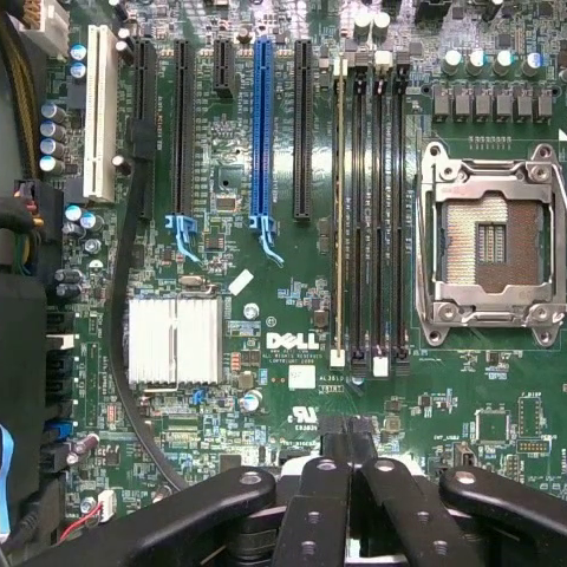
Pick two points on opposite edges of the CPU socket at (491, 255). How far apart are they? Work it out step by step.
True span ≈ 8.3 cm
Edge pixels: (491, 326), (493, 160)
Apparent span = √((493 − 491)² + (326 − 160)²) = 166 px
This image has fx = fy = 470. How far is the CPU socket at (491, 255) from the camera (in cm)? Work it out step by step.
Distance = focal length × true span ÷ apparent span = 470 × 8.3 ÷ 166 = 23.5 cm
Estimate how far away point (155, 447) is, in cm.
23.1
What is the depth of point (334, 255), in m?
0.235
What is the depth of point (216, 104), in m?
0.240
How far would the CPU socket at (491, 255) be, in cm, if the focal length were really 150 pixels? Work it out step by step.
Distance = focal length × true span ÷ apparent span = 150 × 8.3 ÷ 166 = 7.5 cm
